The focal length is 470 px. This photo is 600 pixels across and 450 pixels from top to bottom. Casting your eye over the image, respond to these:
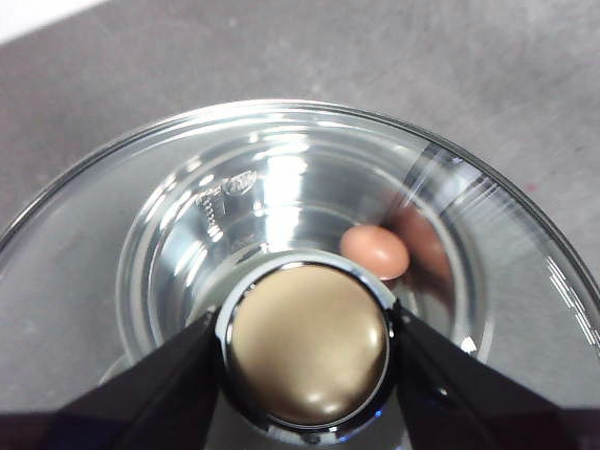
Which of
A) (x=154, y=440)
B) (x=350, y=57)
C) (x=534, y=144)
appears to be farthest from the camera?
(x=350, y=57)

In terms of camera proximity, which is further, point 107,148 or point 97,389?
point 107,148

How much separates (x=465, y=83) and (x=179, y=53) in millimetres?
349

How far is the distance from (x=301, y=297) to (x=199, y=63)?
51.8 centimetres

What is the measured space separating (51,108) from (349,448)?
54.6cm

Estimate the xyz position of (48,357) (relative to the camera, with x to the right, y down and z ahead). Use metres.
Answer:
(-0.216, 0.114, 0.414)

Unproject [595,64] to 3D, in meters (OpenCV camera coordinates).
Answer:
(0.384, -0.209, 0.616)

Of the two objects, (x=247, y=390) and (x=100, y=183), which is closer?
(x=247, y=390)

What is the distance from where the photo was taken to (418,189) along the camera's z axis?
20.7 cm

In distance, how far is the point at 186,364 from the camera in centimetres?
9.6

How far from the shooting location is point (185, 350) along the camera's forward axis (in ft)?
0.335

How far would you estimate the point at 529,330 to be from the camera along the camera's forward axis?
1.457ft

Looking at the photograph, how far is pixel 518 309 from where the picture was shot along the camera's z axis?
0.451 metres

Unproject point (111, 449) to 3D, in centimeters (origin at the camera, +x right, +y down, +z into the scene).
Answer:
(-2.7, 3.2, 6.8)

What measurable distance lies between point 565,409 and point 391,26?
0.639 metres

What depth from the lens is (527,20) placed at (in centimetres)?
64.9

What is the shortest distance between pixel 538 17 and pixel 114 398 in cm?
74.6

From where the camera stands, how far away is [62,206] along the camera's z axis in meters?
0.188

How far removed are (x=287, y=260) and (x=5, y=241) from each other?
0.119 m

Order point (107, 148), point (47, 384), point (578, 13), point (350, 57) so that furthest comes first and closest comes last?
point (578, 13) → point (350, 57) → point (47, 384) → point (107, 148)

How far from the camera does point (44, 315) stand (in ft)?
1.394

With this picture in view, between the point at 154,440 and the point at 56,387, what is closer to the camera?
the point at 154,440

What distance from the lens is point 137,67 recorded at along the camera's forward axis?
0.561 meters
